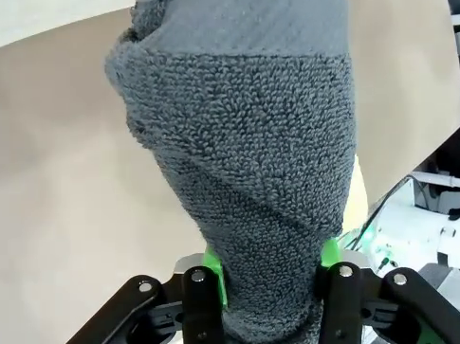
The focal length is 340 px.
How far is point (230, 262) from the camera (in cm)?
10.6
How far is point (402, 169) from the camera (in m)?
0.541
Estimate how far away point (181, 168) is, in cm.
9.1
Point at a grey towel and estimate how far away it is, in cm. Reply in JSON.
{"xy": [230, 67], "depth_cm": 7.9}
